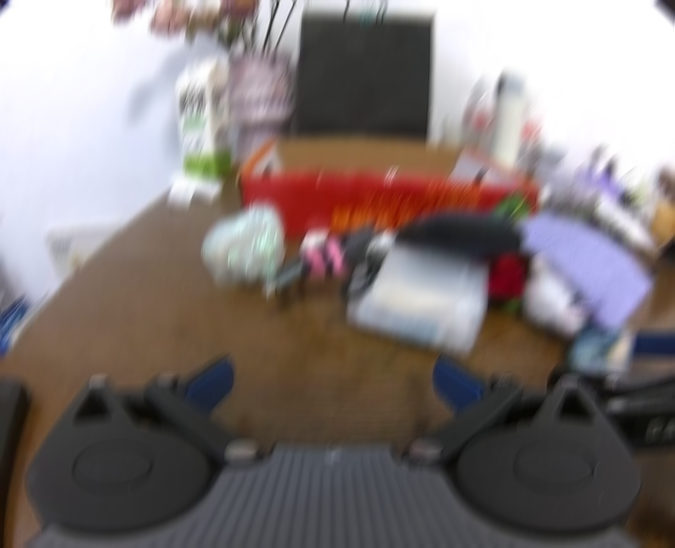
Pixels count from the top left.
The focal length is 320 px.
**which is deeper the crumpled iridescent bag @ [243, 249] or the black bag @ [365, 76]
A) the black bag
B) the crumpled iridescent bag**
A

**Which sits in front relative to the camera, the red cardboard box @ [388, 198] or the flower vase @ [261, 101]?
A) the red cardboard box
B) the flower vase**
A

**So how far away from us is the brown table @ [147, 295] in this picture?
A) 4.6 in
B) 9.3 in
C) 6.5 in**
B

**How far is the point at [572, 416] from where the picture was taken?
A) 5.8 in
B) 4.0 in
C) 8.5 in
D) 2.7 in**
D

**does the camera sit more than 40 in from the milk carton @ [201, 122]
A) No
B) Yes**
A

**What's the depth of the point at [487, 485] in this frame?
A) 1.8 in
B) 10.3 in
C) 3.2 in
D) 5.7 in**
A

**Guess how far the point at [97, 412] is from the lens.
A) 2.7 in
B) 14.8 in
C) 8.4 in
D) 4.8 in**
A

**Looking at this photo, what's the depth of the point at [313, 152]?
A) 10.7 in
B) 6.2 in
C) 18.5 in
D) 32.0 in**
C

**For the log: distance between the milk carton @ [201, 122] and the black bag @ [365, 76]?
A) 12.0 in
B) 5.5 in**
A

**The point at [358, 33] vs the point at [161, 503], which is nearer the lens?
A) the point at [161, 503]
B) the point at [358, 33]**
A

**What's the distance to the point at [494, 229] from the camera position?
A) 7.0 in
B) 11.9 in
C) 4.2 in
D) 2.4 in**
A

